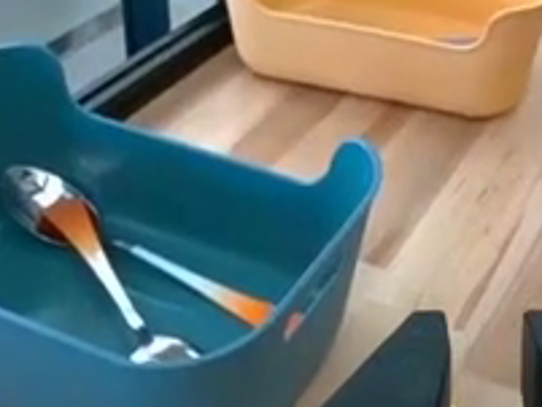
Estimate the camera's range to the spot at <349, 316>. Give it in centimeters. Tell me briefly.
Around 38.3 centimetres.

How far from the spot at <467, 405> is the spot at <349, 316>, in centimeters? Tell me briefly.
I get 6.9 centimetres.

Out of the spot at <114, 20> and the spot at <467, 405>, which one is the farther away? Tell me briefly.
The spot at <114, 20> is the more distant one.

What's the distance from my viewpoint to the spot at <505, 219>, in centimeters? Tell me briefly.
Depth: 43.6 centimetres.

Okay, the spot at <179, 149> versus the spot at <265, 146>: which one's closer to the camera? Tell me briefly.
Closer: the spot at <179, 149>

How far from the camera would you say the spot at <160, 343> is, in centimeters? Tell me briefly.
Estimated at 36.2 centimetres.

